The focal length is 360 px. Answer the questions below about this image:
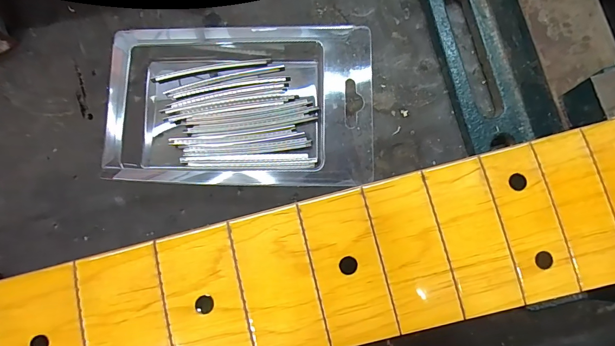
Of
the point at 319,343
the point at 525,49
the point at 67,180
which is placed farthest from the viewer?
the point at 67,180

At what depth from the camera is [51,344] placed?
114 millimetres

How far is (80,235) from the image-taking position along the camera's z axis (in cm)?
19.3

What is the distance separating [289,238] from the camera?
11.9 cm

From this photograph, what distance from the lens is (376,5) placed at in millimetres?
207

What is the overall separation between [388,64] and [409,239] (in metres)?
0.117

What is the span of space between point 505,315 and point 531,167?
0.308 ft

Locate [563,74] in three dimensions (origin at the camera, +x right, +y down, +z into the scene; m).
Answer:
(0.119, -0.046, 0.165)

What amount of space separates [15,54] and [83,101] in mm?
52

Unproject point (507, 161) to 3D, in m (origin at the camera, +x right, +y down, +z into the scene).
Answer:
(0.069, -0.004, 0.122)

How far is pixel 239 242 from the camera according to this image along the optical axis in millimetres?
119

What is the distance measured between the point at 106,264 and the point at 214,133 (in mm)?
96

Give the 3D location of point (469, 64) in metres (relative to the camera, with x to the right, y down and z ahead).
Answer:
(0.091, -0.061, 0.199)

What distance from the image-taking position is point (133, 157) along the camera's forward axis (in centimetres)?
18.7

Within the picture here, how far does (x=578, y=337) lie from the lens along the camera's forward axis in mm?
175

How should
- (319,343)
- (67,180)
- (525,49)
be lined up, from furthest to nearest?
(67,180) > (525,49) > (319,343)

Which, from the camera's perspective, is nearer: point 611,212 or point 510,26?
point 611,212

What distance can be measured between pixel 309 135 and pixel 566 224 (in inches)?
4.71

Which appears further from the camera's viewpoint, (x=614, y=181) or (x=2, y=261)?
(x=2, y=261)

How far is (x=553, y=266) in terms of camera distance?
0.117 meters

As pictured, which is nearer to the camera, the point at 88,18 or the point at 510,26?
the point at 510,26

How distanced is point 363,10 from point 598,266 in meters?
0.167

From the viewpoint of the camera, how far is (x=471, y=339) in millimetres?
177
